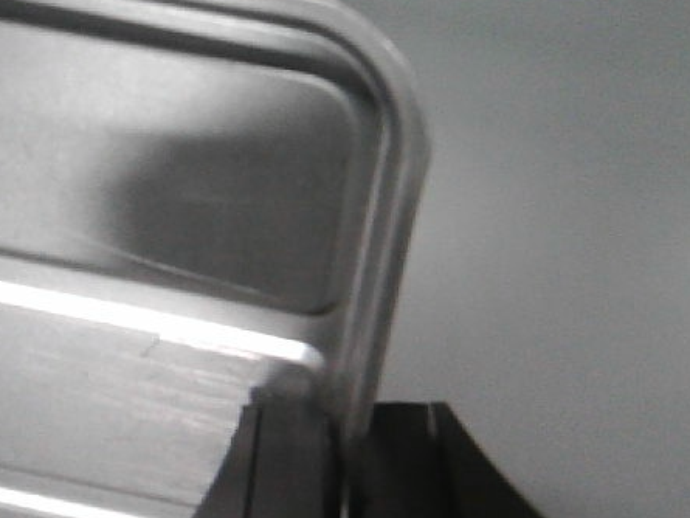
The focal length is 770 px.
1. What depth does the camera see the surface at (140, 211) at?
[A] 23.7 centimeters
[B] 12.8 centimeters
B
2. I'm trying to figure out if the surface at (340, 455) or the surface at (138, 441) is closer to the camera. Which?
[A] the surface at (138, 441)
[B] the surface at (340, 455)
B
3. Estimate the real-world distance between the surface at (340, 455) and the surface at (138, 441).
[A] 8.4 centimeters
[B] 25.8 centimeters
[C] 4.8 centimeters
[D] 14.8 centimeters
C
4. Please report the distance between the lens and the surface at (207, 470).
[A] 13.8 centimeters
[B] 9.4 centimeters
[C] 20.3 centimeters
A
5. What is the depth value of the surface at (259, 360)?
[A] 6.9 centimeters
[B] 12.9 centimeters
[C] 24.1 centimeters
B
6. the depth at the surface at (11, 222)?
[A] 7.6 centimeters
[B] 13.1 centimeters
B
